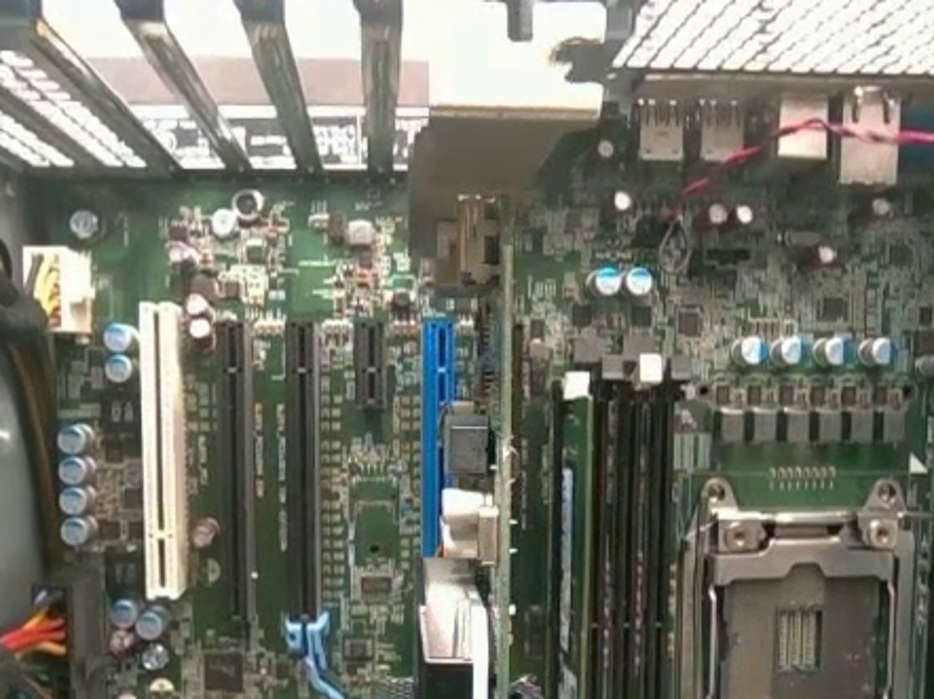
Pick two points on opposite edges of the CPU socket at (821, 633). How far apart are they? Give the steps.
True size ≈ 7.6 cm
Opposite edges: (681, 629), (909, 636)
Size in the image = √((909 - 681)² + (636 - 629)²) = 228 px
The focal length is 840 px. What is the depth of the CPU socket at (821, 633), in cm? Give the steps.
Distance from the camera = focal length × true size / size in the image = 840 × 7.6 / 228 = 28.0 cm
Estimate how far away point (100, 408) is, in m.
0.250
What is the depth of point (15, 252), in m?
0.239
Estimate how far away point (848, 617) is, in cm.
26.5
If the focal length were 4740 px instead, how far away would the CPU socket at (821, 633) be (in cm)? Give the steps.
Distance from the camera = focal length × true size / size in the image = 4740 × 7.6 / 228 = 158.0 cm
